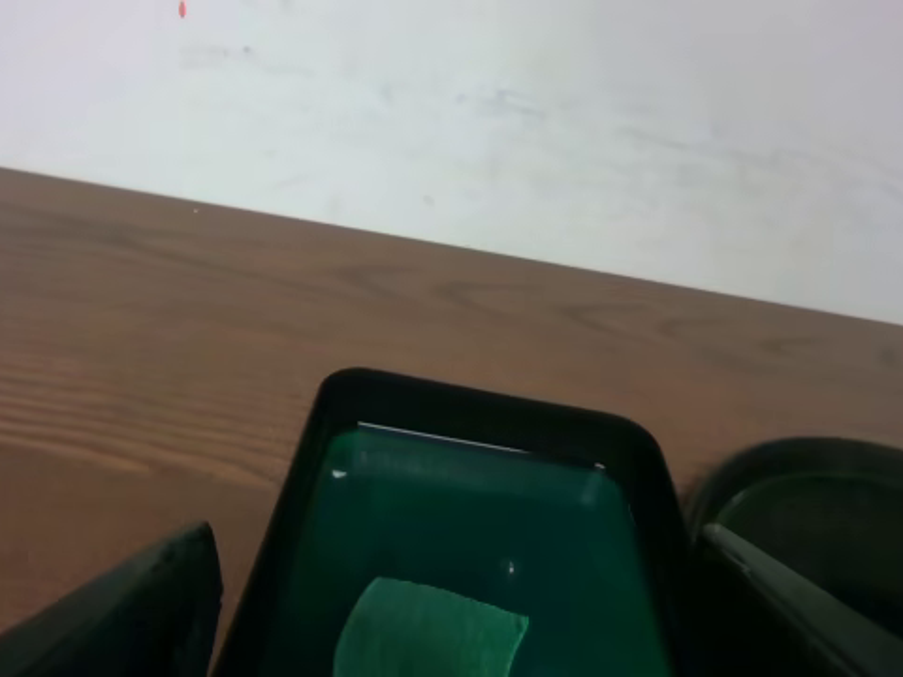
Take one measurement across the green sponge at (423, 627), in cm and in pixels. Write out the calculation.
True span ≈ 7.0 cm
Endpoints: (345, 627), (525, 627)
Apparent span = 525 − 345 = 180 px
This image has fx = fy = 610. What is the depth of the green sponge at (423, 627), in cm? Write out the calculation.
Distance from the camera = focal length × true span ÷ apparent span = 610 × 7.0 ÷ 180 = 23.7 cm
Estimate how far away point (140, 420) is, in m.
0.33
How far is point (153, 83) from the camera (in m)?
0.52
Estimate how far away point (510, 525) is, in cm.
31.8
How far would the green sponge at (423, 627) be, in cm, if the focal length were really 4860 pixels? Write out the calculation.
Distance from the camera = focal length × true span ÷ apparent span = 4860 × 7.0 ÷ 180 = 189.0 cm
